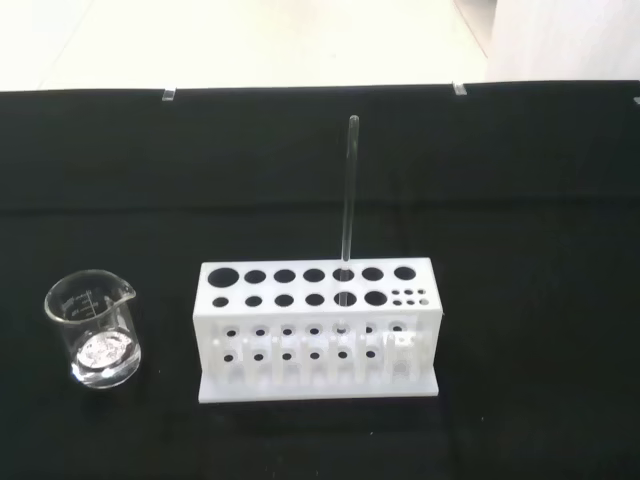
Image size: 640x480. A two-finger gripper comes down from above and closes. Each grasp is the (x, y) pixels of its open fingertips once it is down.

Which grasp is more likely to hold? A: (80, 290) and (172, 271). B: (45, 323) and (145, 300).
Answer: B

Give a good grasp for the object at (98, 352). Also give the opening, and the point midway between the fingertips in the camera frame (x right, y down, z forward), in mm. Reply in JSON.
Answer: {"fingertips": [[45, 333], [143, 299]], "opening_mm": 90, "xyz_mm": [-214, 71, 579]}

